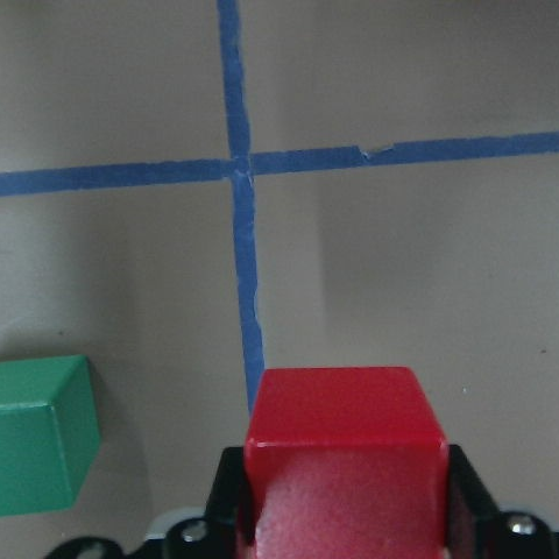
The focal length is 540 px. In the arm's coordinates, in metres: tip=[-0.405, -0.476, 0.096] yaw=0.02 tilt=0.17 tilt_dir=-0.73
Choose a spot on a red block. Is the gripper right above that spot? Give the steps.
Red block: pixel (347, 445)
Going straight down, the gripper lands at: (339, 475)
Gap right in the image ≈ -0.003 m
Gap up in the image ≈ 0.022 m
Image right, in the arm's axes = (cos(yaw), sin(yaw)) = (cos(0.02), sin(0.02)) = (1.000, 0.020)
Image up, in the arm's axes = (-sin(yaw), cos(yaw)) = (-0.020, 1.000)
Move = gap right × image right + gap up × image up = -0.003 × (1.000, 0.020) + 0.022 × (-0.020, 1.000) = (-0.003, 0.022) m
Target = tip + move = (-0.405, -0.476) + (-0.003, 0.022) = (-0.408, -0.454) m
Length of the move = √((-0.003)² + 0.022²) = 0.022 m
Lined up (within 0.02 m)? 0.022 ≥ 0.02, so no
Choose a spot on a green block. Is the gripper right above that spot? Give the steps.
Green block: pixel (13, 436)
Going straight down, the gripper lands at: (339, 475)
Gap right in the image ≈ -0.117 m
Gap up in the image ≈ -0.012 m (measured parallel to the ground, though from here the point appears above the landing spot)
Image right, in the arm's axes = (cos(yaw), sin(yaw)) = (cos(0.02), sin(0.02)) = (1.000, 0.020)
Image up, in the arm's axes = (-sin(yaw), cos(yaw)) = (-0.020, 1.000)
Move = gap right × image right + gap up × image up = -0.117 × (1.000, 0.020) + (-0.012) × (-0.020, 1.000) = (-0.117, -0.014) m
Target = tip + move = (-0.405, -0.476) + (-0.117, -0.014) = (-0.522, -0.490) m
Length of the move = √((-0.117)² + (-0.014)²) = 0.118 m
Lined up (within 0.02 m)? 0.118 ≥ 0.02, so no
